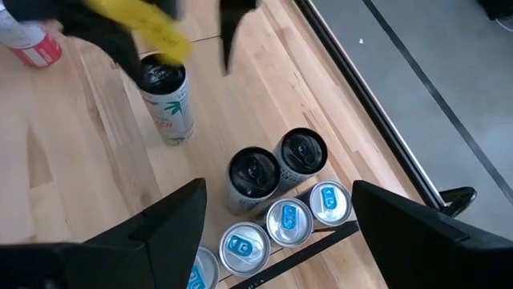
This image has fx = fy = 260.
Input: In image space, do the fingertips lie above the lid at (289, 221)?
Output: yes
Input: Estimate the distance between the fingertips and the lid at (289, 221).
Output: 18.2 centimetres
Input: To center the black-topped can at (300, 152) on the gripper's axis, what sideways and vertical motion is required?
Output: 3.2 centimetres right / 5.3 centimetres down
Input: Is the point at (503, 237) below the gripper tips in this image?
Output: yes
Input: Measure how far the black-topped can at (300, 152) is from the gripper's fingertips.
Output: 18.1 centimetres
